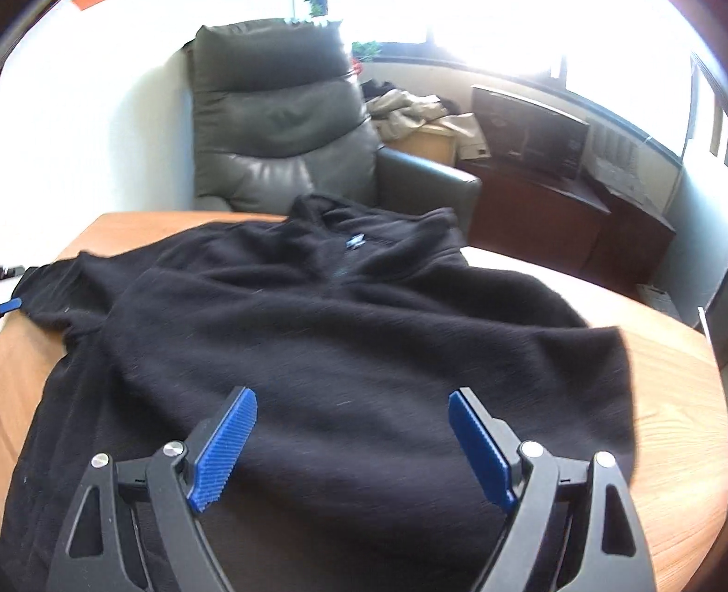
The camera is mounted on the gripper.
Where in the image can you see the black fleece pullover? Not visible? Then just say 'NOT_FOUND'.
column 344, row 349
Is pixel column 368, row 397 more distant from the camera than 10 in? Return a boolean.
False
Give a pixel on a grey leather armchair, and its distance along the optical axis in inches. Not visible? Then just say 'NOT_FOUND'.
column 279, row 130, 28.4 in
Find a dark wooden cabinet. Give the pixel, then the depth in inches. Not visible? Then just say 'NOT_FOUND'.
column 549, row 204, 35.7 in
